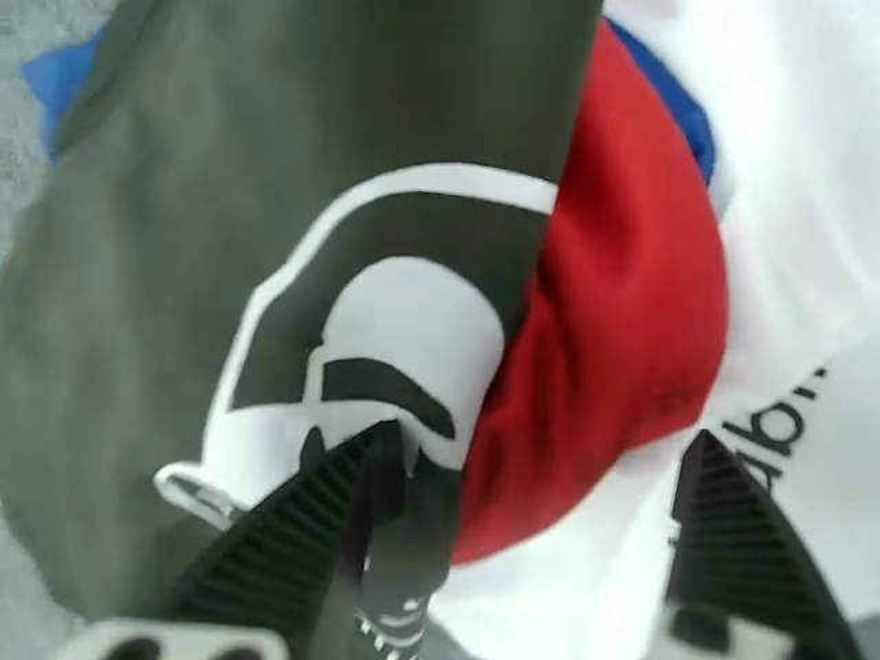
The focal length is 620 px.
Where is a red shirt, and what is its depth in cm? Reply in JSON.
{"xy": [619, 332], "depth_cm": 15.2}
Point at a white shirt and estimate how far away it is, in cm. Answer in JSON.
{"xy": [798, 275], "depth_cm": 15.0}
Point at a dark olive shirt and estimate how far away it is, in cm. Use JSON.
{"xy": [208, 206], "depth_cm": 18.9}
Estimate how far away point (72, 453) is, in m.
0.23
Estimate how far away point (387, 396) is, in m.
0.15
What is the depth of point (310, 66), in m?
0.16
